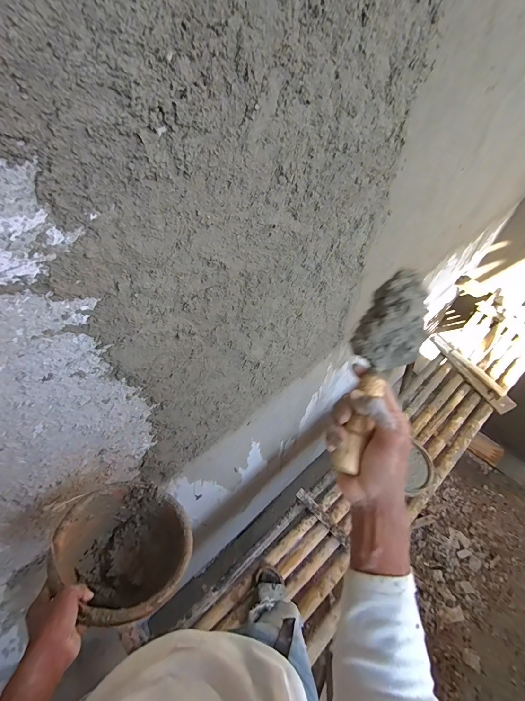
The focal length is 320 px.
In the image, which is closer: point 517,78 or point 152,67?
point 152,67

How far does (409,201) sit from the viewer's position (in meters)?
1.087

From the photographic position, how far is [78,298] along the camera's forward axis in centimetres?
50.3

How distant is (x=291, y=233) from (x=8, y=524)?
946 mm

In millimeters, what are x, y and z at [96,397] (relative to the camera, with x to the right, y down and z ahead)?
(-348, 98, 663)

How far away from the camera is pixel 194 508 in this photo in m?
1.668

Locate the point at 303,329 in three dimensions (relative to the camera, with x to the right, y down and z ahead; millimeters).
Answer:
(151, -77, 1153)

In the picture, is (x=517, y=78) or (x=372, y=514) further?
(x=517, y=78)

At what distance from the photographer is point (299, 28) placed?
462 mm

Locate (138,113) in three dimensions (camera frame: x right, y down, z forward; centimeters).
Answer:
(-15.2, -28.9, 38.8)

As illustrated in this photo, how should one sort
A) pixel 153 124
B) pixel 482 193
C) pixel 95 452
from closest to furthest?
1. pixel 153 124
2. pixel 95 452
3. pixel 482 193

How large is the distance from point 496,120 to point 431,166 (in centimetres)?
35.9

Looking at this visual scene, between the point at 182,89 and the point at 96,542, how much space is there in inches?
34.34

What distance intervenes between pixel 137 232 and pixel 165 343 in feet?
0.847

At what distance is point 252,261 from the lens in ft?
2.342

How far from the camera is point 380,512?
1.128ft

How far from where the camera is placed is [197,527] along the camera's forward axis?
1.878m

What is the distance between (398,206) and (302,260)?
0.445m

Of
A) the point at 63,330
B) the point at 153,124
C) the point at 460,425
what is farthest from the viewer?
the point at 460,425

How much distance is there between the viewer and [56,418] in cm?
62.4

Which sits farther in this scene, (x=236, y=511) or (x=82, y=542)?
(x=236, y=511)

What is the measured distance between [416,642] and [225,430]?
94.5cm

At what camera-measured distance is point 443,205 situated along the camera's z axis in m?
1.353
